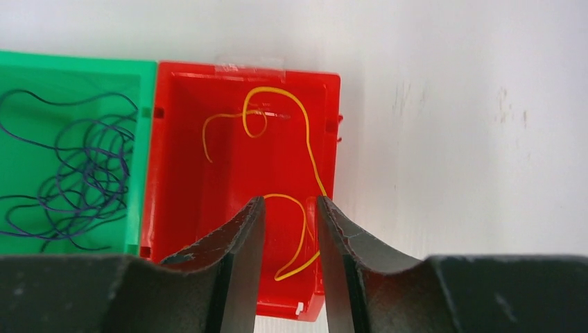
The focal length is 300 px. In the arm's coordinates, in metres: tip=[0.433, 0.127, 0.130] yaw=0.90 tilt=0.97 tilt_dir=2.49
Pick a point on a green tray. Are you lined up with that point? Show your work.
Green tray: pixel (66, 79)
Where the gripper would land if it went straight down: (293, 197)
Gap right in the image ≈ -0.162 m
Gap up in the image ≈ 0.083 m
Image right, in the arm's axes = (cos(yaw), sin(yaw)) = (cos(0.90), sin(0.90)) = (0.622, 0.783)
Image up, in the arm's axes = (-sin(yaw), cos(yaw)) = (-0.783, 0.622)
Move = gap right · image right + gap up · image up = -0.162 · (0.622, 0.783) + 0.083 · (-0.783, 0.622) = (-0.166, -0.075) m
New position = tip + move = (0.433, 0.127) + (-0.166, -0.075) = (0.267, 0.052) m
Length of the move = √((-0.166)² + (-0.075)²) = 0.182 m
Lined up (within 0.02 m)? 0.182 ≥ 0.02, so no
